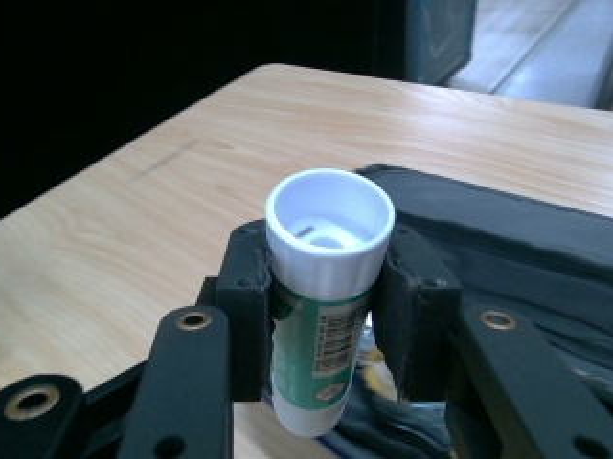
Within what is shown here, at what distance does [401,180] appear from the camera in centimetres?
29.6

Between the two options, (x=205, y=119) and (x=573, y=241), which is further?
(x=205, y=119)

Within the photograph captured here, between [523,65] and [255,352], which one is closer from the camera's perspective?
[255,352]

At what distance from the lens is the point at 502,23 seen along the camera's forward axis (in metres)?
2.208

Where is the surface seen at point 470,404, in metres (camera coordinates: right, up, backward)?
(0.027, -0.029, -0.071)

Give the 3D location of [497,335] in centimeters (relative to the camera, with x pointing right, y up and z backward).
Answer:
(3.0, -1.7, -6.8)

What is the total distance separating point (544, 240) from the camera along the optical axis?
0.210m

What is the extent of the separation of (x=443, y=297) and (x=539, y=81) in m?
2.019

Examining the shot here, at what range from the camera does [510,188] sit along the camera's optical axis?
1.039ft

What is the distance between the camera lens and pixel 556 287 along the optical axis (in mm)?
214

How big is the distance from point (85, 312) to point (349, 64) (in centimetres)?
118.8

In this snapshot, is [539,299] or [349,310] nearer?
[349,310]

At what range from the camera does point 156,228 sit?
1.113 ft

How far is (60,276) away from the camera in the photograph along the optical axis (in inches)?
12.28

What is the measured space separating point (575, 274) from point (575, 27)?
7.950ft

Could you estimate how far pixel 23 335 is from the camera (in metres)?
0.273

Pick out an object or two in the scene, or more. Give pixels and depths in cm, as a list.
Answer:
- white glue stick [324,295]: 8.3 cm
- case [543,249]: 20.9 cm

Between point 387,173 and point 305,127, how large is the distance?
0.484 feet
